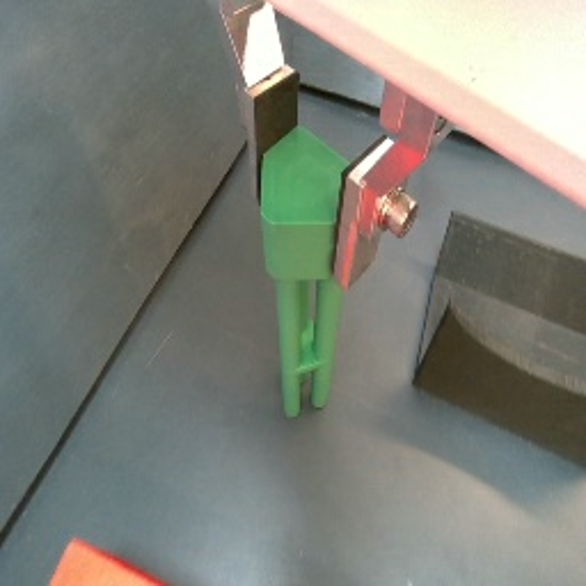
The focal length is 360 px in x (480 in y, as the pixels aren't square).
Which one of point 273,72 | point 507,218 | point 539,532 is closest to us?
point 273,72

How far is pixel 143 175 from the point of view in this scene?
0.29 m

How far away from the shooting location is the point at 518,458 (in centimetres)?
23.5

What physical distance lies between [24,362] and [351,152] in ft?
1.02

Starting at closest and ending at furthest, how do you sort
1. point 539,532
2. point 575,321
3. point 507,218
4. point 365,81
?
point 539,532 < point 575,321 < point 507,218 < point 365,81

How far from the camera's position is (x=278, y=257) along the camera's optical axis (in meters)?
0.14

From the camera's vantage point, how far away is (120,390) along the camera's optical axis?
0.26 meters

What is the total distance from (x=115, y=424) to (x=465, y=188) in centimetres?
34.2

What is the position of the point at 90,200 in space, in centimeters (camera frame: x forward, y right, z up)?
(26.4, -14.5, 5.3)

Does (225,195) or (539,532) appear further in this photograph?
(225,195)

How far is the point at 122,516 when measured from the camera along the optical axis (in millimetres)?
224

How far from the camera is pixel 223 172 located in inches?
13.70

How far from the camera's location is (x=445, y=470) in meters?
0.23

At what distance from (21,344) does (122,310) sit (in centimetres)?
6.5

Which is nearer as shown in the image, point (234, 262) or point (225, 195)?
point (234, 262)

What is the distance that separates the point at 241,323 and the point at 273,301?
0.03 meters

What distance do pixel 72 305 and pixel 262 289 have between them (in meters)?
0.14

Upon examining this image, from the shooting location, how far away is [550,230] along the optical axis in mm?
321

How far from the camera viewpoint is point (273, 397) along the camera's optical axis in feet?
0.84

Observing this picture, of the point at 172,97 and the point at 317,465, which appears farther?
the point at 172,97

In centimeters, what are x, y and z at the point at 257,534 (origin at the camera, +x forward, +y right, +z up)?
(21.8, -1.7, -11.0)

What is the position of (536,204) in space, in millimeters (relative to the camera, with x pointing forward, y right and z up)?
(334, 236, 64)

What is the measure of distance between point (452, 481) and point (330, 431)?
3.18 inches
